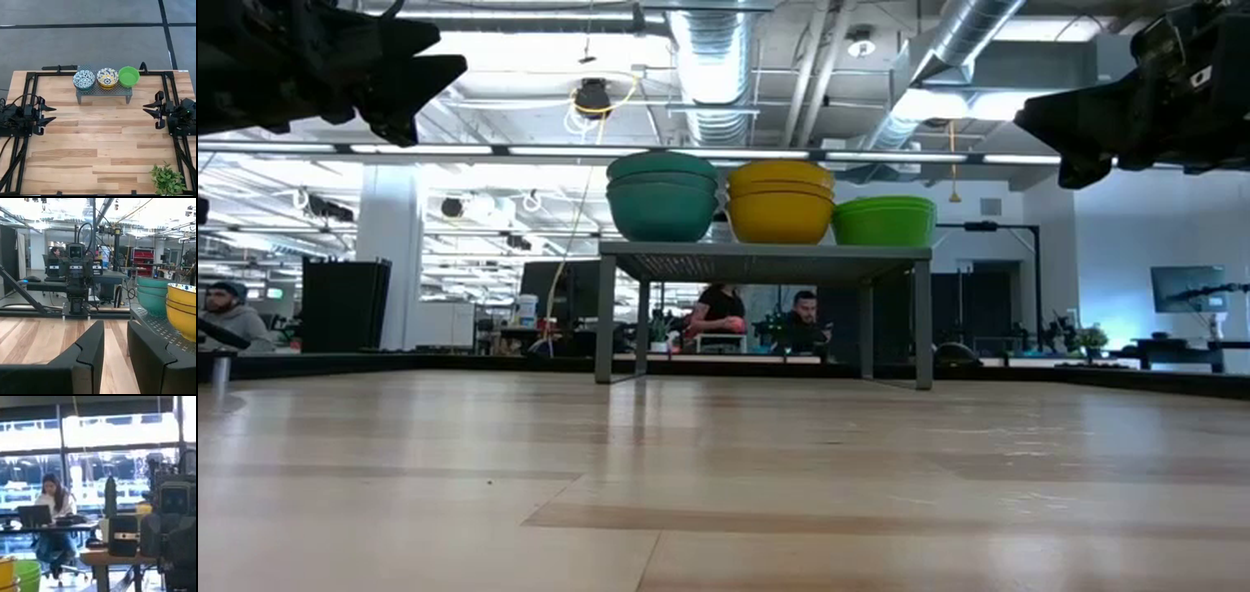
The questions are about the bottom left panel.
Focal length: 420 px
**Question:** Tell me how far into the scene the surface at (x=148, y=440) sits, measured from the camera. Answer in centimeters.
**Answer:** From the viewpoint of this photo, the surface at (x=148, y=440) is 396 cm away.

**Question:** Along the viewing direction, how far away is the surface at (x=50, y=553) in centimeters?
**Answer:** Along the camera's viewing axis, the surface at (x=50, y=553) is 385 cm out.

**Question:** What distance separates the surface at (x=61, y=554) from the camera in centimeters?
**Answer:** The distance from the camera to the surface at (x=61, y=554) is 383 cm.

